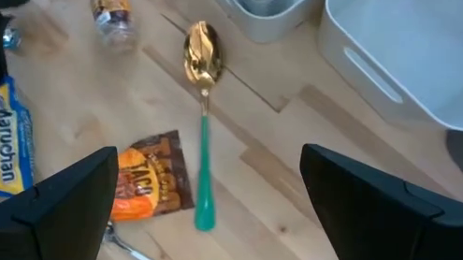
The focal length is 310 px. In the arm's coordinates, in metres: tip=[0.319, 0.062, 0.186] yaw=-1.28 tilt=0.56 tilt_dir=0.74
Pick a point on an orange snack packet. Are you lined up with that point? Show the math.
Orange snack packet: at (151, 189)
Going straight down, the gripper lands at: (251, 157)
Offset right in the picture ~ -0.099 m
Offset up in the picture ~ -0.031 m
Picture right, in the arm's axes = (cos(yaw), sin(yaw)) = (cos(-1.28), sin(-1.28)) = (0.287, -0.958)
Picture up, in the arm's axes = (-sin(yaw), cos(yaw)) = (0.958, 0.287)
Move = offset right * picture right + offset up * picture up = -0.099 * (0.287, -0.958) + (-0.031) * (0.958, 0.287) = (-0.058, 0.086) m
New position = tip + move = (0.319, 0.062) + (-0.058, 0.086) = (0.261, 0.148) m
Length of the move = sqrt((-0.058)**2 + 0.086**2) = 0.104 m
Lined up (within 0.02 m)? 0.104 >= 0.02, so no
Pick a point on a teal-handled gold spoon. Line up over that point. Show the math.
Teal-handled gold spoon: at (203, 83)
Going straight down, the gripper lands at: (251, 157)
Offset right in the picture ~ -0.045 m
Offset up in the picture ~ 0.074 m
Picture right, in the arm's axes = (cos(yaw), sin(yaw)) = (cos(-1.28), sin(-1.28)) = (0.287, -0.958)
Picture up, in the arm's axes = (-sin(yaw), cos(yaw)) = (0.958, 0.287)
Move = offset right * picture right + offset up * picture up = -0.045 * (0.287, -0.958) + 0.074 * (0.958, 0.287) = (0.058, 0.064) m
New position = tip + move = (0.319, 0.062) + (0.058, 0.064) = (0.377, 0.126) m
Length of the move = sqrt(0.058**2 + 0.064**2) = 0.086 m
Lined up before the move (within 0.02 m)? 0.086 >= 0.02, so no
